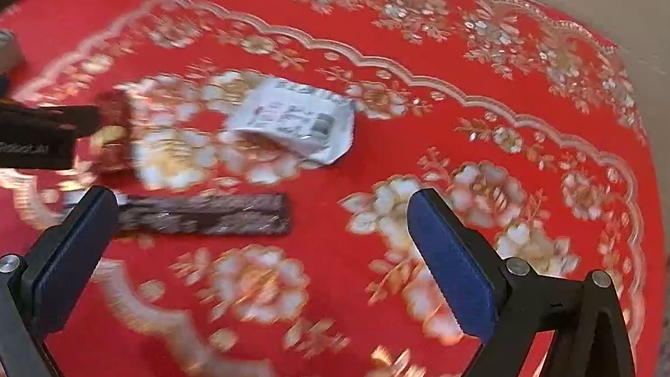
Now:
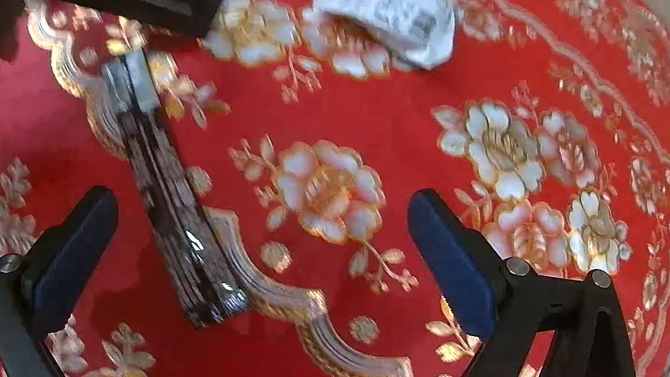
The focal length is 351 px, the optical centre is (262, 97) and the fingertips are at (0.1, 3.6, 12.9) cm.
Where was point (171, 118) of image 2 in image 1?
[122, 245]
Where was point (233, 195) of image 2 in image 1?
[182, 297]
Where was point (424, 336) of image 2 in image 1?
out of view
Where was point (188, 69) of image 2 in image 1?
[130, 200]
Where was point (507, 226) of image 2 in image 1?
[428, 280]
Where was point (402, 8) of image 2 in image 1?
[303, 117]
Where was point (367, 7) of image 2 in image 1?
[272, 121]
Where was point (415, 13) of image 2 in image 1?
[314, 119]
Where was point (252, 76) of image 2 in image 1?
[183, 199]
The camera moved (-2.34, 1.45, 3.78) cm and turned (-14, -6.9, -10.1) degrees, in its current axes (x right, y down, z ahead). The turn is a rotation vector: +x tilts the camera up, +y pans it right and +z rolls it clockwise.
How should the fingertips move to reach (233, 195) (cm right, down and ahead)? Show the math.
In image 1: (182, 297)
Lens distortion: too large to triangulate
Depth ≈ 14.7 cm
Right of the camera = (x − centre x) × depth / focal length = (233 − 262) × 14.7 / 351 = -1.2 cm
Down from the camera = (y − centre y) × depth / focal length = (195 − 97) × 14.7 / 351 = 4.1 cm
From the fingertips = (right, down, depth) − fingertips = (-1.2, 4.1, 14.7) − (0.1, 3.6, 12.9) = (-1.3, 0.5, 1.8) cm
Between the fingers? no
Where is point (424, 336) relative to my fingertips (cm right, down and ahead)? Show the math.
In image 1: out of view, so can't triangulate
Depth ≈ 11.0 cm
Right of the camera ≈ 6.8 cm
Down from the camera ≈ 10.1 cm
From the fingertips = (right, down, depth) − fingertips = (6.8, 10.1, 11.0) − (0.1, 3.6, 12.9) = (6.7, 6.5, -1.9) cm
Between the fingers? no
